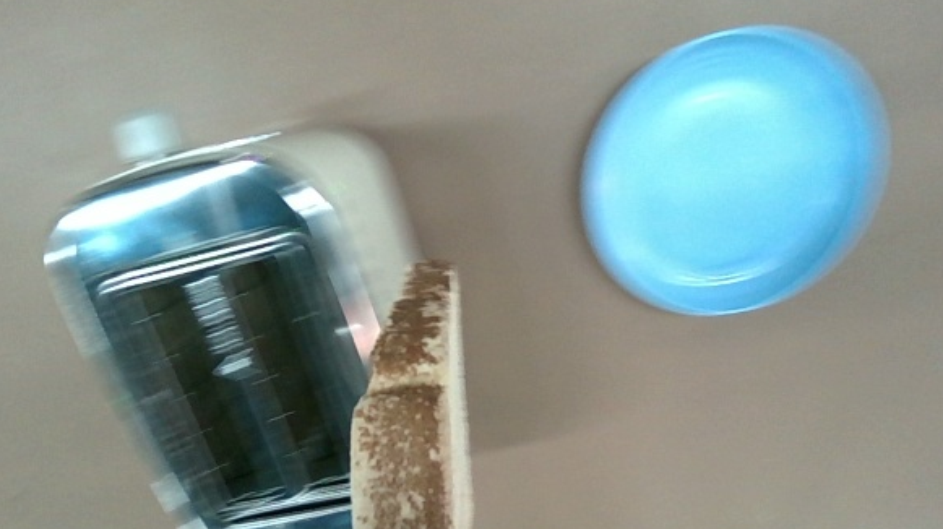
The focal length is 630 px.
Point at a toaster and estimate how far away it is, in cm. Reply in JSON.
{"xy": [206, 361], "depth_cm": 35.0}
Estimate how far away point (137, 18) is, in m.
0.443
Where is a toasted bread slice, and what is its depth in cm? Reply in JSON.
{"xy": [411, 424], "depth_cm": 13.1}
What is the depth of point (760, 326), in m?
0.510
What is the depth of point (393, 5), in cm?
43.3
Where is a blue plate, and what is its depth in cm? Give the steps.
Pixel: (734, 166)
Opposite edges: (708, 35), (762, 307)
Size in pixels = √((762 − 708)² + (307 − 35)²) = 277 px
Physical size ≈ 20.1 cm
Depth = focal length × physical size / size in pixels = 630 × 20.1 / 277 = 45.7 cm
